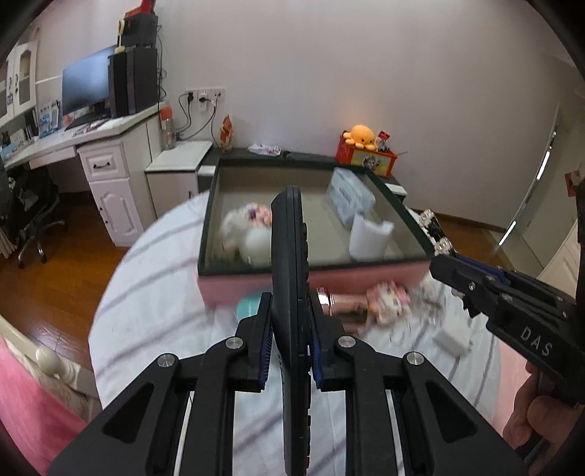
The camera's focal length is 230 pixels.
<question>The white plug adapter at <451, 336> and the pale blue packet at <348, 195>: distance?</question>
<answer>Around 244 millimeters.</answer>
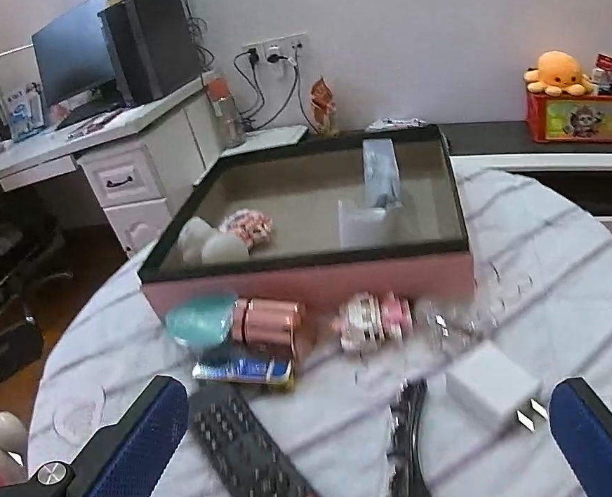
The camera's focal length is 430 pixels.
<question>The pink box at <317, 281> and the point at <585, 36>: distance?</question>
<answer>Around 1403 millimeters.</answer>
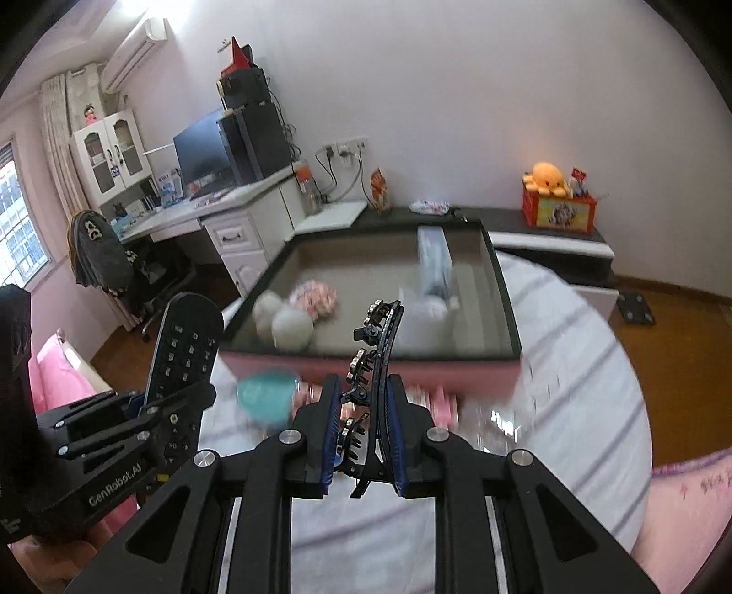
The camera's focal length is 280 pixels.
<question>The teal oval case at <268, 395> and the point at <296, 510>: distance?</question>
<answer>Around 104 millimeters.</answer>
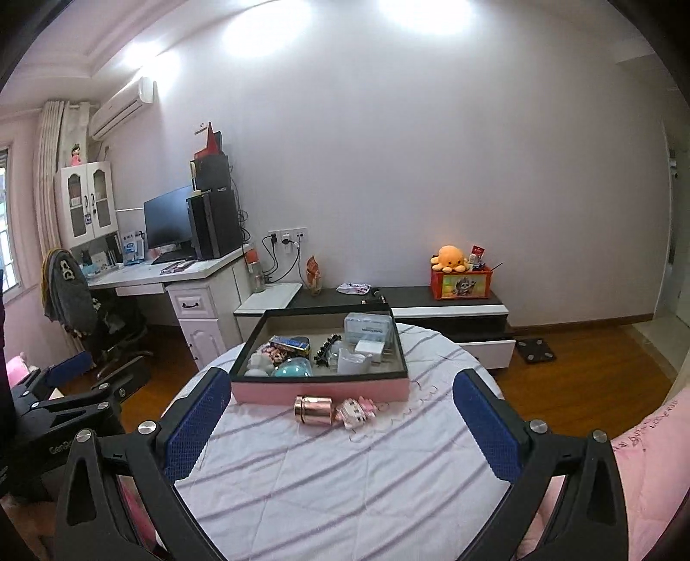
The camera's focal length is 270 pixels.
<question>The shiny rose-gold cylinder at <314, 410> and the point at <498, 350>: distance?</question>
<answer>Around 1258 millimeters.</answer>
